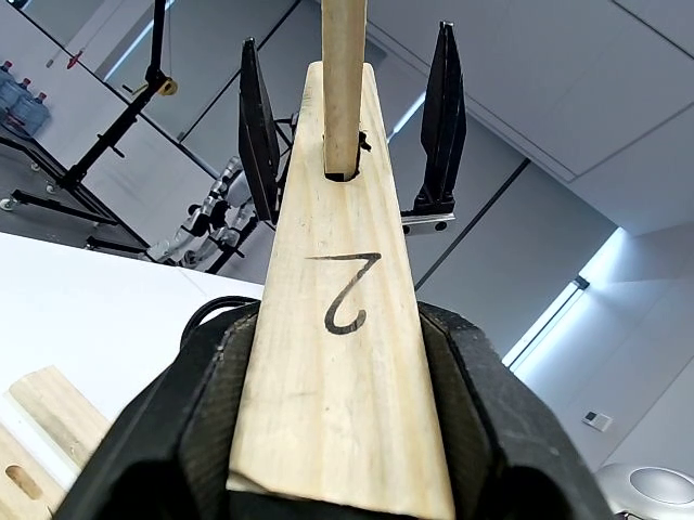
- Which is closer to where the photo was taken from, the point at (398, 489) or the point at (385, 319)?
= point at (398, 489)
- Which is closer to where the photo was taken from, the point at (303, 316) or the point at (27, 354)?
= point at (303, 316)
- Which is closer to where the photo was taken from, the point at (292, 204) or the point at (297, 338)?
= point at (297, 338)
